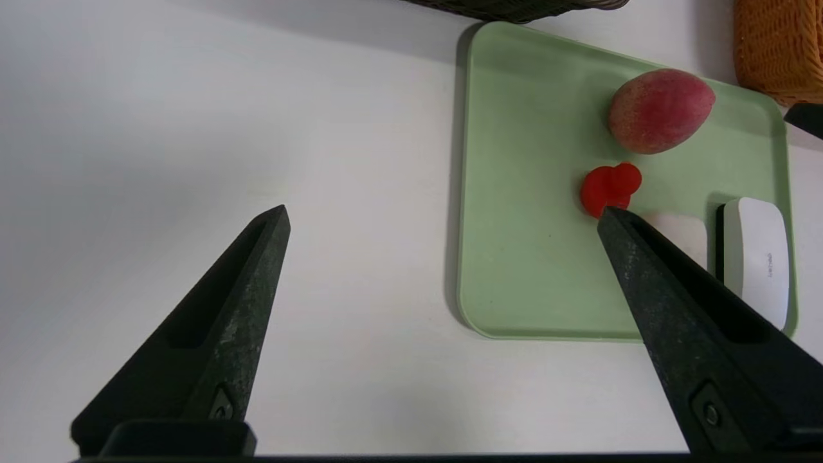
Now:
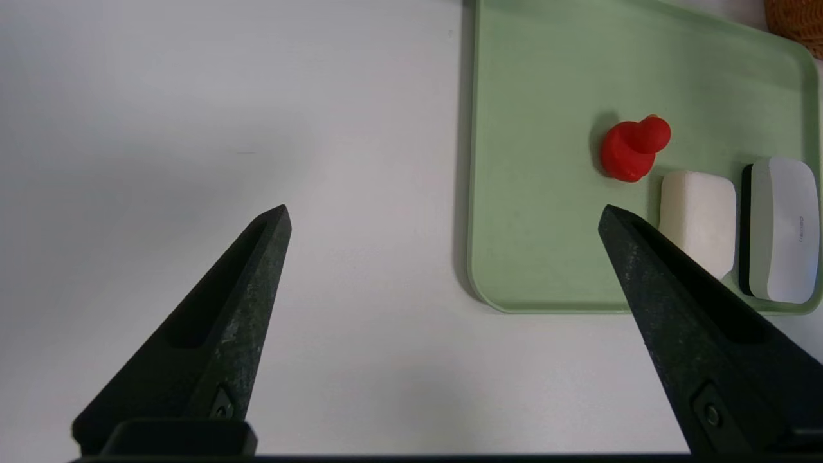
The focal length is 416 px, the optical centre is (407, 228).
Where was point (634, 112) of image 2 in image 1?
[610, 161]
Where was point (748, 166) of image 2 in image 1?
[721, 206]
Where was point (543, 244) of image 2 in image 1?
[527, 275]
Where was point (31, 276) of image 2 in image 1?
[78, 295]
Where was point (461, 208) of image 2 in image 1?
[452, 242]
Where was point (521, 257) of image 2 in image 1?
[507, 287]
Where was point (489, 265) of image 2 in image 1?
[477, 294]
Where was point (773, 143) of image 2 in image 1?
[745, 185]
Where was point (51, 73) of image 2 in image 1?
[106, 125]
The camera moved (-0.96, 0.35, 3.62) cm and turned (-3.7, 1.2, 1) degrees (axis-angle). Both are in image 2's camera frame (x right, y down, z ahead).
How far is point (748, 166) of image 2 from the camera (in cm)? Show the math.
Same point in image 1: (721, 206)
Lens distortion: small
Without the rotation = (721, 206) rotated by (3.7, -1.2, -1) degrees = (709, 174)
Parallax in x = 709 - 748 = -39 px
Pixels from centre = 709 - 407 = 302 px
Depth = (focal length · move right - pixels from centre · move ahead) / parallax = (416 · (-0.96) - 302 · 3.62) / (-39) = (-399.36 - 1093.24) / (-39) = -1492.6 / (-39) = 38.3 cm
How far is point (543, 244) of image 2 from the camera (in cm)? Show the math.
Same point in image 1: (527, 275)
Lens distortion: small
Without the rotation = (527, 275) rotated by (3.7, -1.2, -1) degrees = (518, 246)
Parallax in x = 518 - 543 = -25 px
Pixels from centre = 518 - 407 = 111 px
Depth = (focal length · move right - pixels from centre · move ahead) / parallax = (416 · (-0.96) - 111 · 3.62) / (-25) = (-399.36 - 401.82) / (-25) = -801.18 / (-25) = 32.0 cm
